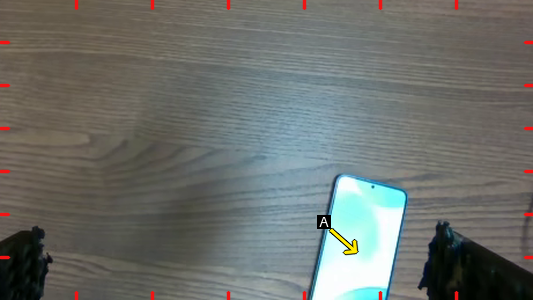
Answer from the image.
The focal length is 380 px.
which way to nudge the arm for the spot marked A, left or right Right
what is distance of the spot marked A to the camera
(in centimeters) 37.9 cm
